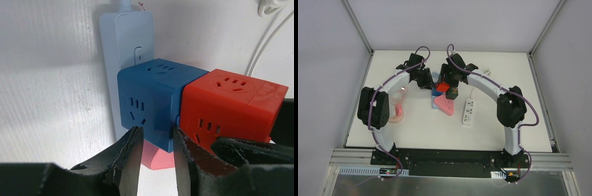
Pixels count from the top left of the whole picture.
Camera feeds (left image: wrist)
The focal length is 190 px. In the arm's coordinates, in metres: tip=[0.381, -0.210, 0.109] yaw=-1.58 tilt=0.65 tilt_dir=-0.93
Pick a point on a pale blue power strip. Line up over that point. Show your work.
Pale blue power strip: at (126, 39)
Where the gripper would land: (143, 115)
Error right in the image ≈ 0.007 m, after correcting for the viewing angle (in raw pixels, the point is left of the landing spot)
Error up in the image ≈ 0.055 m
Image right, in the arm's axes = (cos(yaw), sin(yaw)) = (cos(-1.58), sin(-1.58)) = (-0.009, -1.000)
Image up, in the arm's axes = (-sin(yaw), cos(yaw)) = (1.000, -0.009)
Move = error right · image right + error up · image up = 0.007 · (-0.009, -1.000) + 0.055 · (1.000, -0.009) = (0.055, -0.007) m
Target = tip + move = (0.381, -0.210) + (0.055, -0.007) = (0.436, -0.217) m
Distance to move = √(0.055² + (-0.007)²) = 0.055 m
Lined up already (within 0.02 m)? 0.055 ≥ 0.02, so no
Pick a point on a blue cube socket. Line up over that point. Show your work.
Blue cube socket: at (154, 101)
Where the gripper would land: (143, 115)
Error right in the image ≈ 0.006 m
Error up in the image ≈ 0.016 m
Image right, in the arm's axes = (cos(yaw), sin(yaw)) = (cos(-1.58), sin(-1.58)) = (-0.009, -1.000)
Image up, in the arm's axes = (-sin(yaw), cos(yaw)) = (1.000, -0.009)
Move = error right · image right + error up · image up = 0.006 · (-0.009, -1.000) + 0.016 · (1.000, -0.009) = (0.016, -0.006) m
Target = tip + move = (0.381, -0.210) + (0.016, -0.006) = (0.397, -0.216) m
Distance to move = √(0.016² + (-0.006)²) = 0.017 m
Lined up already (within 0.02 m)? 0.017 < 0.02, so yes
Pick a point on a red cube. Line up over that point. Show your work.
Red cube: at (229, 101)
Where the gripper would land: (143, 115)
Error right in the image ≈ 0.036 m
Error up in the image ≈ 0.029 m
Image right, in the arm's axes = (cos(yaw), sin(yaw)) = (cos(-1.58), sin(-1.58)) = (-0.009, -1.000)
Image up, in the arm's axes = (-sin(yaw), cos(yaw)) = (1.000, -0.009)
Move = error right · image right + error up · image up = 0.036 · (-0.009, -1.000) + 0.029 · (1.000, -0.009) = (0.029, -0.036) m
Target = tip + move = (0.381, -0.210) + (0.029, -0.036) = (0.410, -0.246) m
Distance to move = √(0.029² + (-0.036)²) = 0.046 m
Lined up already (within 0.02 m)? 0.046 ≥ 0.02, so no
